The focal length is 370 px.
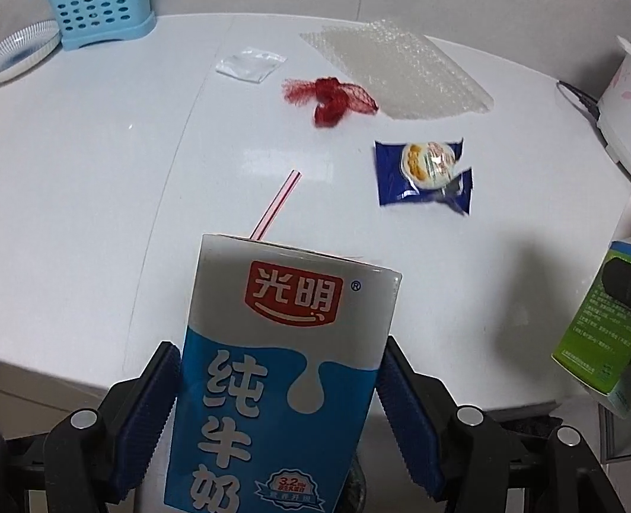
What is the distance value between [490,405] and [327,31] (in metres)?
0.505

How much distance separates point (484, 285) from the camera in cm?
28.3

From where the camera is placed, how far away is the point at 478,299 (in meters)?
0.276

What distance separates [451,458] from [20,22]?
80.4cm

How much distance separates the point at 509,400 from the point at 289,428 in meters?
0.217

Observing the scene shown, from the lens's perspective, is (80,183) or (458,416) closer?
(458,416)

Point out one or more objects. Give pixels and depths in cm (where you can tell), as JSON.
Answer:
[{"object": "bubble wrap sheet", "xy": [397, 68], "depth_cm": 42.8}, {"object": "small clear plastic bag", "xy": [252, 65]}, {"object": "blue snack wrapper", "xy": [424, 172], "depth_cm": 29.9}, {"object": "box", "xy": [617, 333]}, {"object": "blue cutlery holder", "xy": [98, 9], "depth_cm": 36.2}, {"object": "white counter", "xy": [70, 166], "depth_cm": 29.4}]

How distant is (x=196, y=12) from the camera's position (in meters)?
0.463

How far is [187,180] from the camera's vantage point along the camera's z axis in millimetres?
297

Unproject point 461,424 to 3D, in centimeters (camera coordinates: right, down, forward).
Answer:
(3.4, 3.8, 7.3)

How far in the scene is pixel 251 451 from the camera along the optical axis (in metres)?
0.097

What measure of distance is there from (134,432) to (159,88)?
0.399 m

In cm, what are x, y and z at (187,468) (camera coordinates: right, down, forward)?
(-3.8, 6.7, 9.5)

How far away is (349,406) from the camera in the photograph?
0.101m

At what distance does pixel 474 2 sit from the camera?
1.418 feet

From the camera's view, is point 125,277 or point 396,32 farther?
point 396,32

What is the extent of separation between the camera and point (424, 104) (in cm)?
39.4

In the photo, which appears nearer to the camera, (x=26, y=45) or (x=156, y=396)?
(x=156, y=396)
